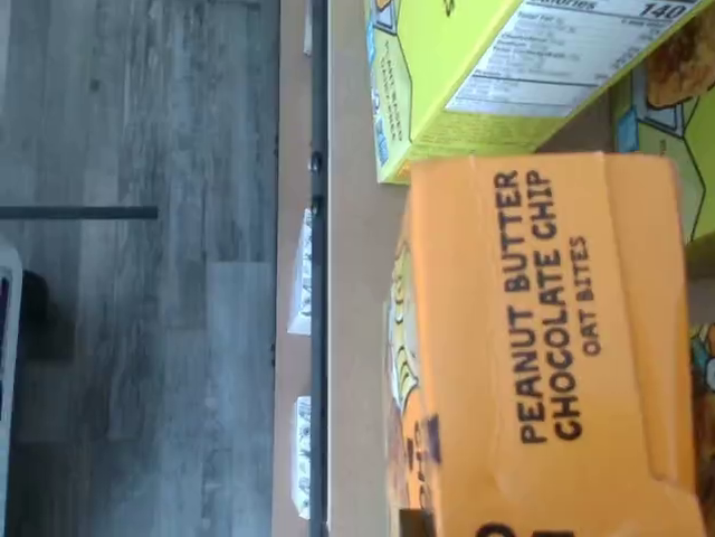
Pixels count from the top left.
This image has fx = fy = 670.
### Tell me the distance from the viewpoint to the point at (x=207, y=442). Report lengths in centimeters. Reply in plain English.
Roughly 91.6 cm from the viewpoint.

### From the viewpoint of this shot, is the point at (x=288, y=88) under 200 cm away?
yes

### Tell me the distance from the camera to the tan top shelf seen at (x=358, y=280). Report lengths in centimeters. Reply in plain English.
Depth: 26.6 cm.

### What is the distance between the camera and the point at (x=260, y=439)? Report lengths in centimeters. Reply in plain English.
The depth is 92.6 cm.

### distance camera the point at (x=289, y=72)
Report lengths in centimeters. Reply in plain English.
Close to 97.3 cm.

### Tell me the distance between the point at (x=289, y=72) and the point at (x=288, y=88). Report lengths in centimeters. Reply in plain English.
Somewhere around 2.6 cm.

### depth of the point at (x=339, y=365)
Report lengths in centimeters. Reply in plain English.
That's 25.8 cm.

